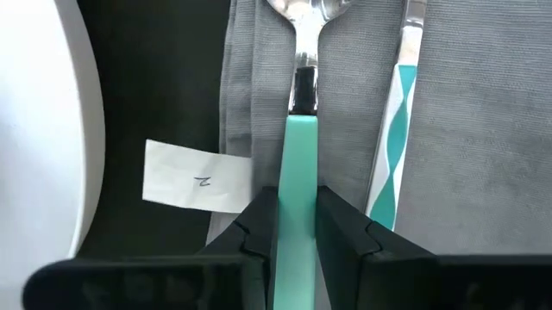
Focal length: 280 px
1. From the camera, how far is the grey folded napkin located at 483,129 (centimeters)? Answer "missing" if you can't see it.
9.4cm
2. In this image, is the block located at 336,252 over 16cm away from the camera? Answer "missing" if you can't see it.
missing
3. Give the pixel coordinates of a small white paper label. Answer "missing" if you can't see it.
197,176
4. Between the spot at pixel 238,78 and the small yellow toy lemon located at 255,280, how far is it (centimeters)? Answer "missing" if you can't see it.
missing
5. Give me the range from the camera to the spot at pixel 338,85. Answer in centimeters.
9.5cm
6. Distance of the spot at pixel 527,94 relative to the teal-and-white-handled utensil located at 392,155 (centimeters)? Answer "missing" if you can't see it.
4.4cm
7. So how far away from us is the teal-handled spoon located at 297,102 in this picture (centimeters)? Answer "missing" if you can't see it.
9.3cm
